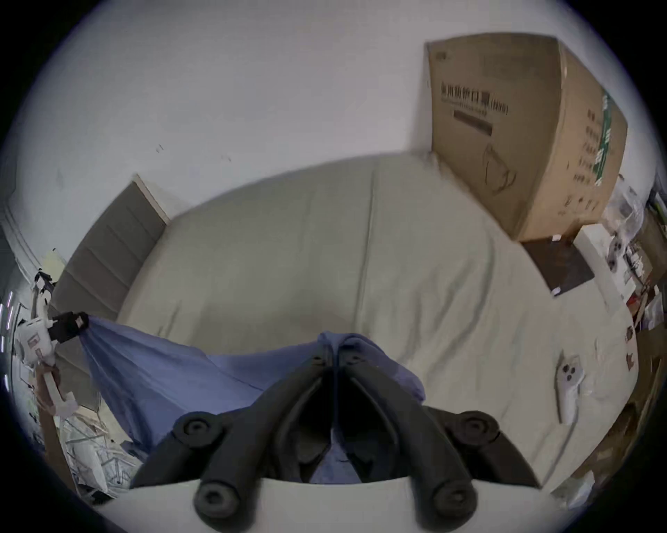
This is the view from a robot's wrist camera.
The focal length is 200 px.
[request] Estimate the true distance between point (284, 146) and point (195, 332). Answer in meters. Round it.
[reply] 0.76 meters
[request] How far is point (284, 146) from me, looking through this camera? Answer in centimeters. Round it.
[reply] 72 centimeters
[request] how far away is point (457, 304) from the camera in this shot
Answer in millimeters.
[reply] 304 millimeters
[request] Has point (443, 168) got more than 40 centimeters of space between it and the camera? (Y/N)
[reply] Y
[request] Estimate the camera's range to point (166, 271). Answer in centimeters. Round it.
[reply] 57 centimeters
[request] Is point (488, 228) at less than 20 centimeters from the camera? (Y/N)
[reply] N
